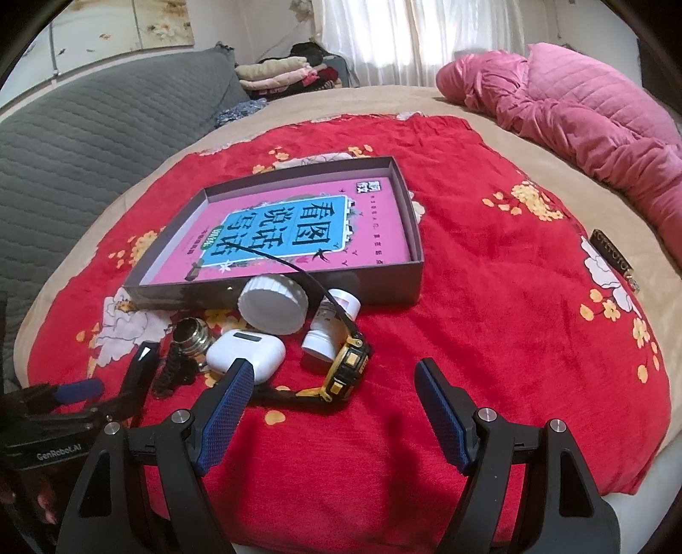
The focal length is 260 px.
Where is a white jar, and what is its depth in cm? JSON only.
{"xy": [273, 303], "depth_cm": 17.6}
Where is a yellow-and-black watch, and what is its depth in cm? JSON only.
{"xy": [348, 369], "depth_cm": 13.7}
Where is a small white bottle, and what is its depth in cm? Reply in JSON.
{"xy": [330, 328], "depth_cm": 17.0}
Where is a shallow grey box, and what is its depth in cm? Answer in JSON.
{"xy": [384, 281], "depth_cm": 18.2}
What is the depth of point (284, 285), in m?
0.17
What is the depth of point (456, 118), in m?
0.50
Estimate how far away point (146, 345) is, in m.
0.19
